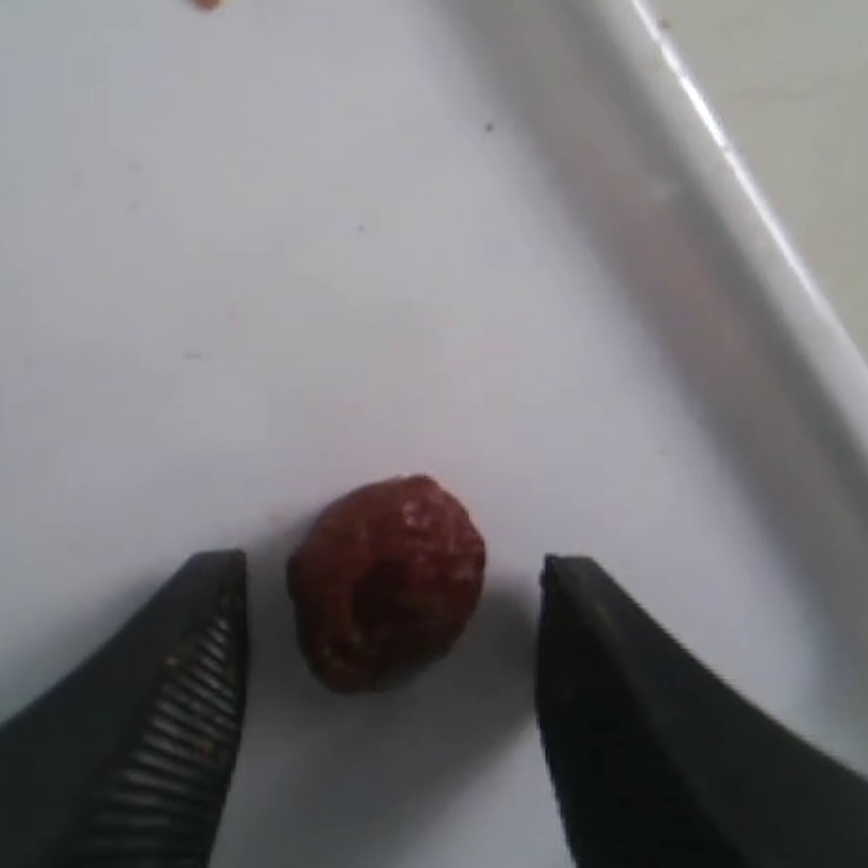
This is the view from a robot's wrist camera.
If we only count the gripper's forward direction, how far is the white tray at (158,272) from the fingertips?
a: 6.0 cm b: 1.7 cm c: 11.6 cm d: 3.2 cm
b
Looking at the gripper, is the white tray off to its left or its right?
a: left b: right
a
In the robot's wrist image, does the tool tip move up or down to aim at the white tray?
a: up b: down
a
